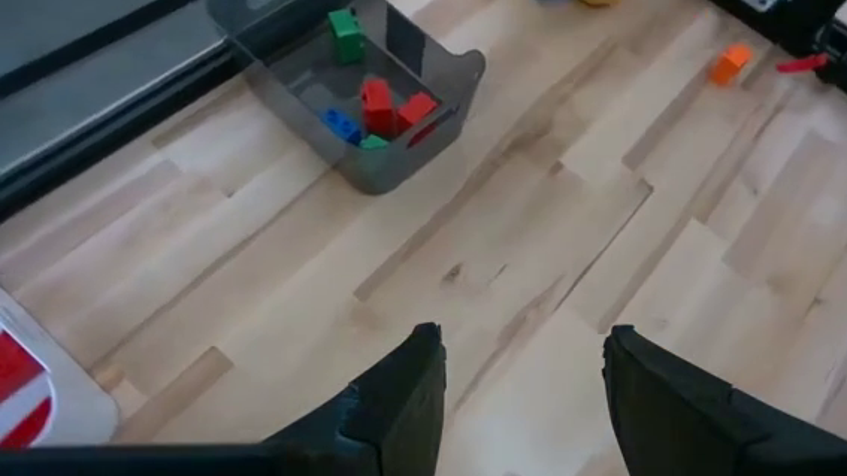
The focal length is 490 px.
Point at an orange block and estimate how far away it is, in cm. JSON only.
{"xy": [738, 54], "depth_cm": 51.4}
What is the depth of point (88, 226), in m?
0.373
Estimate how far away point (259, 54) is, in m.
0.441
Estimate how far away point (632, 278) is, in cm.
42.4
